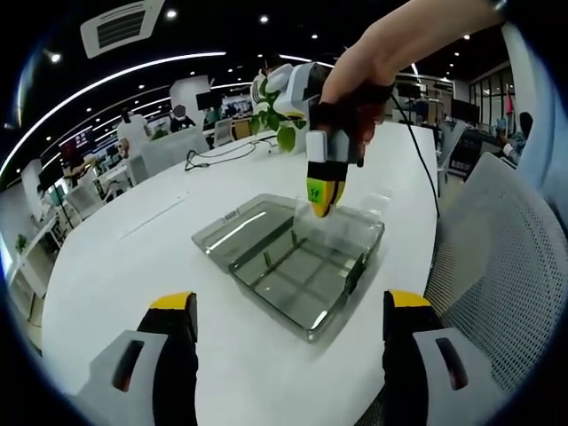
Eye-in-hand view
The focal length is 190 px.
Q1. Tell me the distance from the viewpoint to the box at (x=265, y=262). Give it in centimeters. No need to be exact. Tell me briefly.
A1. Roughly 23 centimetres from the viewpoint.

Q2. What is the distance between the camera and the point at (x=177, y=150) (centimeters)? No need to be exact. Tell me briefly.
A2. It's roughly 98 centimetres from the lens.

Q3. Range to the point at (x=377, y=161) (centimeters)? No need to be exact. Tell me briefly.
A3. It's roughly 54 centimetres from the lens.

Q4. Could you estimate how far the point at (x=263, y=187) is from the camera (centimeters)? No need to be exact. Tell me briefly.
A4. About 46 centimetres.

Q5. Find the distance between the point at (x=414, y=100) and the camera. Give it in centimeters. No need to be exact. Tell me briefly.
A5. Approximately 371 centimetres.

